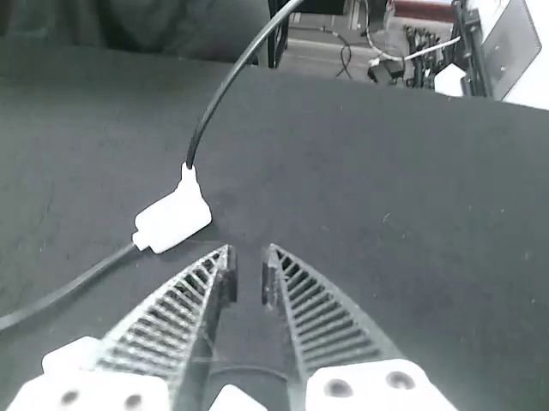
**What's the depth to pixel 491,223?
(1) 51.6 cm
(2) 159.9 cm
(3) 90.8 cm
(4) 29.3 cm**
(4) 29.3 cm

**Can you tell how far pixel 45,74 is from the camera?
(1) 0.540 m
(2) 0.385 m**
(2) 0.385 m

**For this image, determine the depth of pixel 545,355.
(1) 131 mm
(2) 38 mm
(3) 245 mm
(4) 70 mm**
(3) 245 mm

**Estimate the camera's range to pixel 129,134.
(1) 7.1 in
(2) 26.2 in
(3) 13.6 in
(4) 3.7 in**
(3) 13.6 in

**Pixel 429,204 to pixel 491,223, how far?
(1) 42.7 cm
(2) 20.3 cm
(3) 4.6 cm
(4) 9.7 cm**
(3) 4.6 cm

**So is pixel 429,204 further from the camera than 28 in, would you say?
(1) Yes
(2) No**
(2) No

